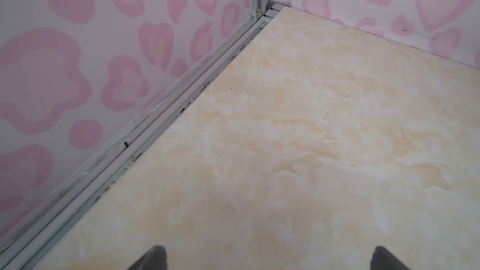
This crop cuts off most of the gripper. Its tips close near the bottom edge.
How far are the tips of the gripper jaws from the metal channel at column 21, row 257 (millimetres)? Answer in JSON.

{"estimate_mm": 217}

